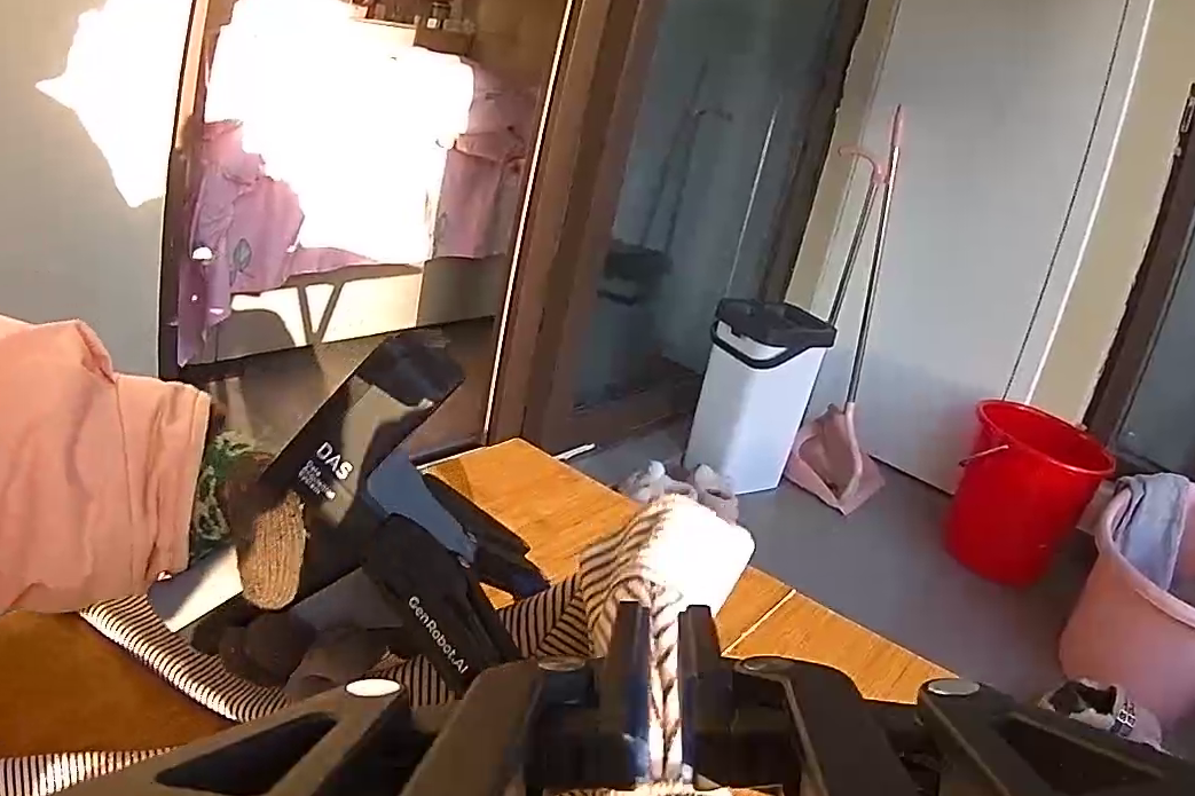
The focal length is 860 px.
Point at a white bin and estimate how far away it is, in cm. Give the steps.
Location: (763, 392)
Edges: (703, 377), (804, 415)
Span in pixels = sqrt((804 - 703)**2 + (415 - 377)**2) = 108 px
Actual span ~ 23.6 cm
Depth = focal length * actual span / span in pixels = 860 * 23.6 / 108 = 187.9 cm
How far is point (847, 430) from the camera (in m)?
1.95
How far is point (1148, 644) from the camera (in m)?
1.30
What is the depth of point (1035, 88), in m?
1.76
